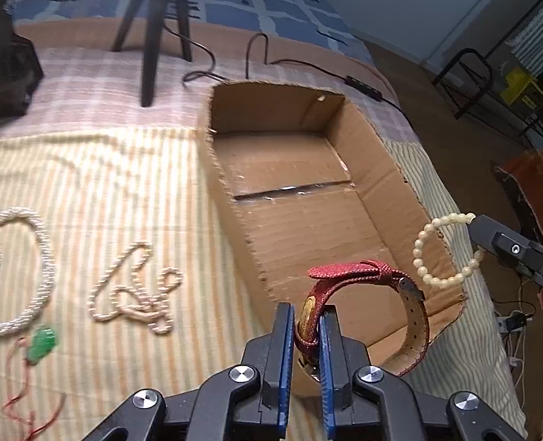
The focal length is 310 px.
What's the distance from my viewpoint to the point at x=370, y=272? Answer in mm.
about 120 mm
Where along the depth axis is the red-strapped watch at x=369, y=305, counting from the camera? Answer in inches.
about 10.2 in
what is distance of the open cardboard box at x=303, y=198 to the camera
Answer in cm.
about 29.9 cm
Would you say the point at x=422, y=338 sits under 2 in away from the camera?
no
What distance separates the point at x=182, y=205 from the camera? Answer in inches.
about 10.0 in
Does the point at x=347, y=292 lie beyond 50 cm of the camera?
no
